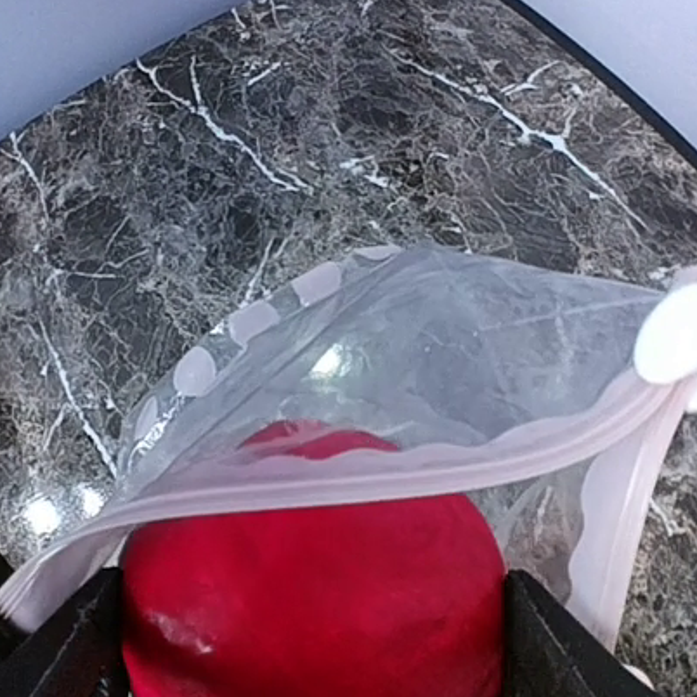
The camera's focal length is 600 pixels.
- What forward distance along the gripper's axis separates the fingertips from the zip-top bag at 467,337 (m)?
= 0.269
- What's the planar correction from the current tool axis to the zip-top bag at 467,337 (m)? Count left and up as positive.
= (-0.099, -0.095)
